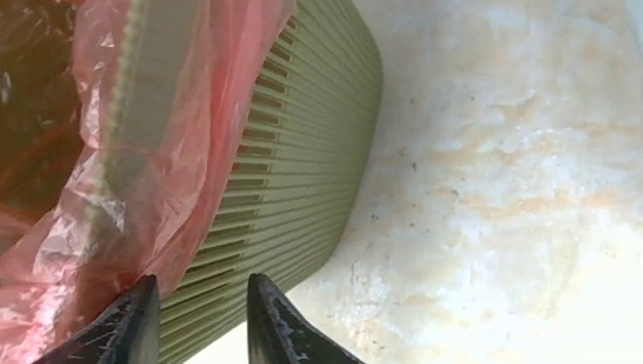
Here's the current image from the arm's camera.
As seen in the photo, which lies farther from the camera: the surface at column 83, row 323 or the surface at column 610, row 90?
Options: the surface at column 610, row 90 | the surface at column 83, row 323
the surface at column 610, row 90
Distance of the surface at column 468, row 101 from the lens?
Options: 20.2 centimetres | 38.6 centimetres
38.6 centimetres
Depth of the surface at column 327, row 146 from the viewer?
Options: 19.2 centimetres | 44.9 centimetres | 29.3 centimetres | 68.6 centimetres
29.3 centimetres
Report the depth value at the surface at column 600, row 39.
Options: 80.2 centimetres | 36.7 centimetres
36.7 centimetres
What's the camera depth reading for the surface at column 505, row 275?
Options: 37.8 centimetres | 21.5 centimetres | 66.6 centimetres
37.8 centimetres
